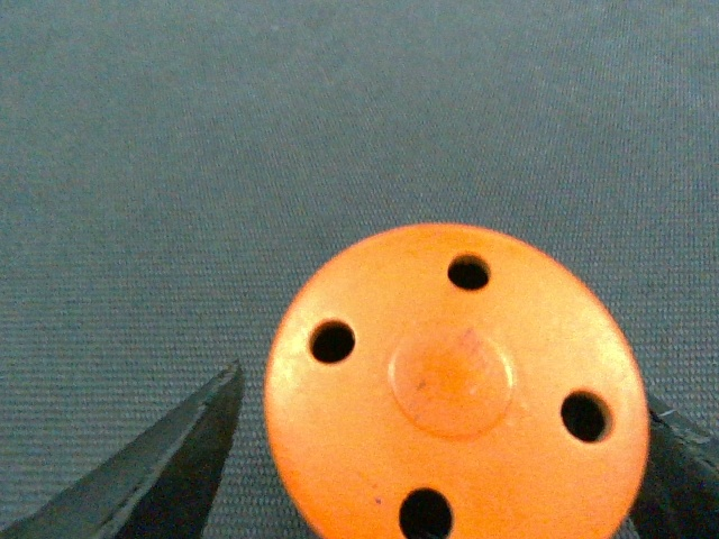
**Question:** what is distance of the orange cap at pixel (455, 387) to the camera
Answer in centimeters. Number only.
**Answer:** 6.9

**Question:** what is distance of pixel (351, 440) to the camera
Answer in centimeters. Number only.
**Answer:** 6.6

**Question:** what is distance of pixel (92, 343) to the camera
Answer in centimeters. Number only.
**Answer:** 14.4

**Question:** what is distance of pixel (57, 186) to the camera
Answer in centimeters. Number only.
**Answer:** 18.1

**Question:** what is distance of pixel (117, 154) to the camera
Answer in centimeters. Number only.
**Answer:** 18.9

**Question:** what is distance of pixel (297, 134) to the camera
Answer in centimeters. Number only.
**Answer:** 19.0

